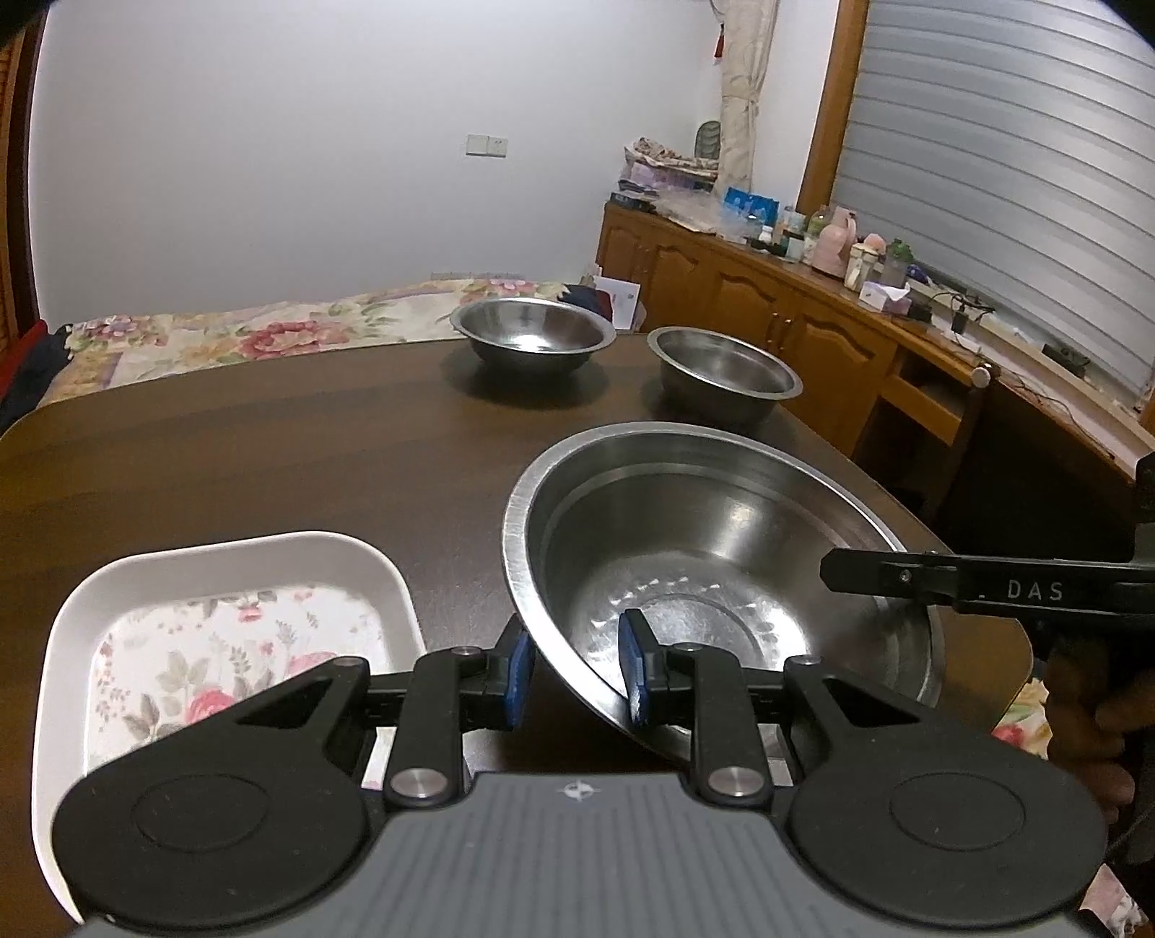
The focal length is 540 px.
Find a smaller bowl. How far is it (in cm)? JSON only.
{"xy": [740, 366], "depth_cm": 46.1}
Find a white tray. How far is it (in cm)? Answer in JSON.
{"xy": [166, 636], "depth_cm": 16.0}
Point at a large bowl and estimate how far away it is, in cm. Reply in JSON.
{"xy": [704, 529], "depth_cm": 24.7}
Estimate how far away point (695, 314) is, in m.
1.808
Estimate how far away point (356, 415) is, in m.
0.338
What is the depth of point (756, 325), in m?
1.567
